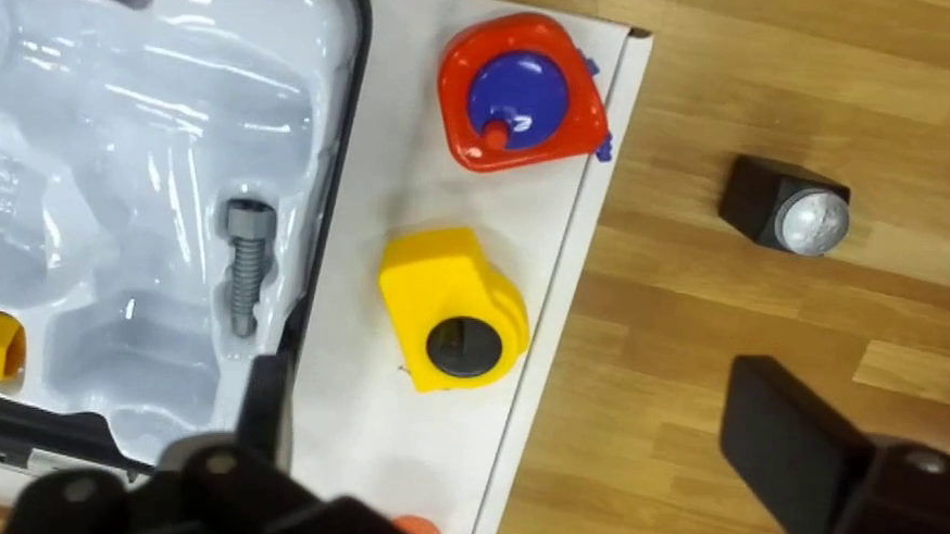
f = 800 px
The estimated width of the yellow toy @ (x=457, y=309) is 5.1 cm.
